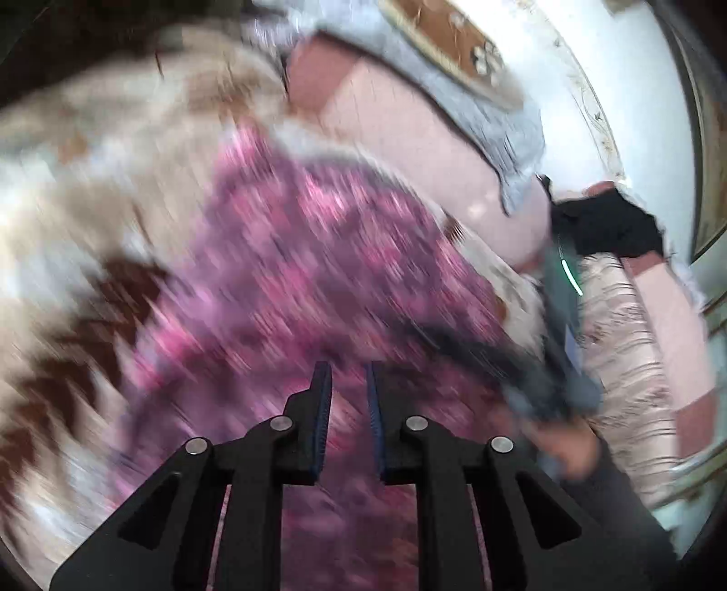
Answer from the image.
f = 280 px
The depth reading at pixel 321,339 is 19.2 cm.
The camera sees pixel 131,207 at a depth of 13.1 cm.
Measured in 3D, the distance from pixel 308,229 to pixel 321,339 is 9.6 cm.
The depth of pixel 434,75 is 29.2 cm.
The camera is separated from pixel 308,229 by 23.1 cm.
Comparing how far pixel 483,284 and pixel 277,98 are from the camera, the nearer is pixel 277,98.
